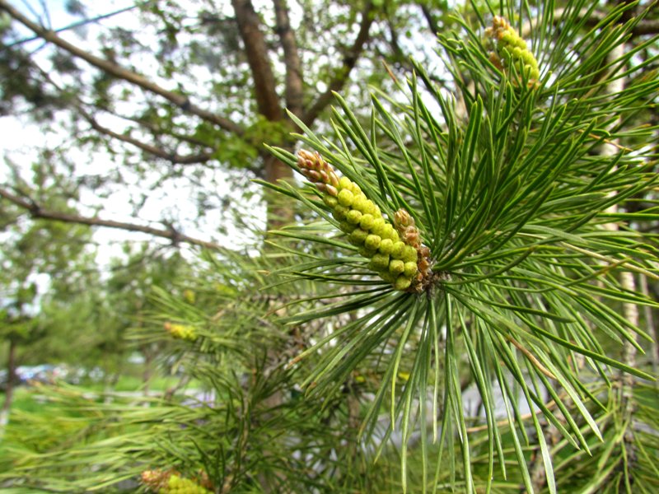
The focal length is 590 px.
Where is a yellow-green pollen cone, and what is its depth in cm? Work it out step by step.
Location: (371, 227)
Edges: (299, 151), (426, 285)
Apparent size = √((426 − 299)² + (285 − 151)²) = 185 px
Physical size ≈ 4.2 cm
Depth = focal length × physical size / apparent size = 590 × 4.2 / 185 = 13.4 cm
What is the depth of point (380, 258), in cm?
13.6
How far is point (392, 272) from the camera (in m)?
0.138
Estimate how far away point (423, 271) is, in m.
0.143
